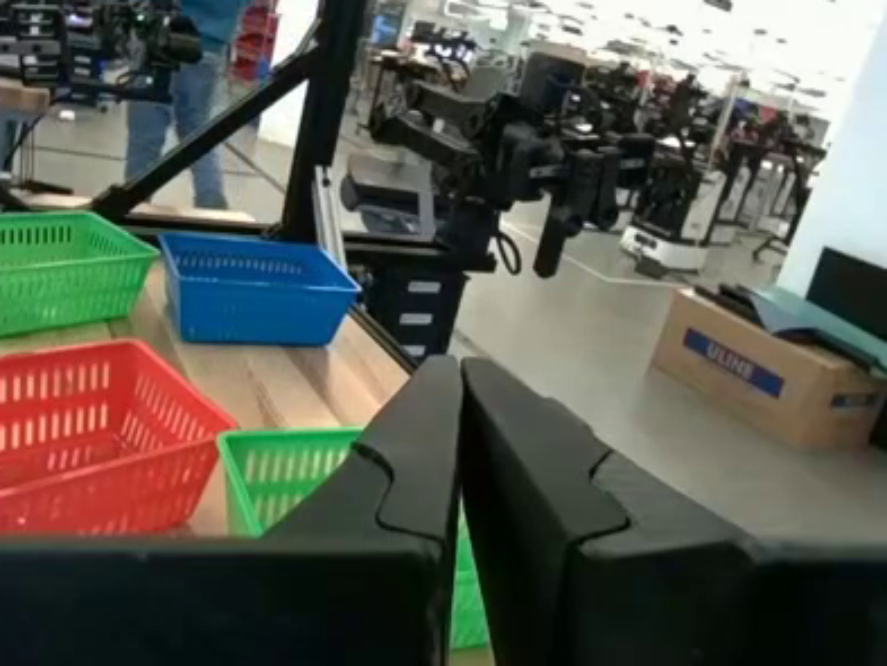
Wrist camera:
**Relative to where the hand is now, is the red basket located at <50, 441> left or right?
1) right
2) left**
2)

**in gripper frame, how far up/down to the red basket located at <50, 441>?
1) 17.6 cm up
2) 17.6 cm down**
2)

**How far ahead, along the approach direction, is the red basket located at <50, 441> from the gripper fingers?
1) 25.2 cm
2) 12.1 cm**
1)

